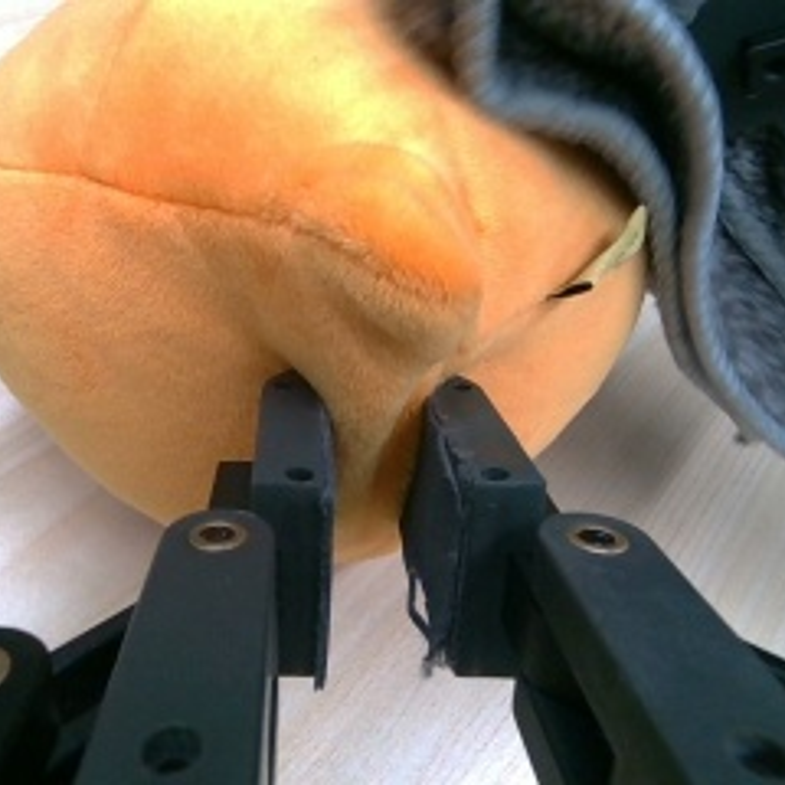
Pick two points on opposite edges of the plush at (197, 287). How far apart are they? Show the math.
True span ≈ 9.2 cm
Opposite edges: (24, 402), (472, 106)
Apparent span = √((472 - 24)² + (402 - 106)²) = 537 px
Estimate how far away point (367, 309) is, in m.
0.085
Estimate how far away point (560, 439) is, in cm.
20.5
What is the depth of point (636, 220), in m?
0.129
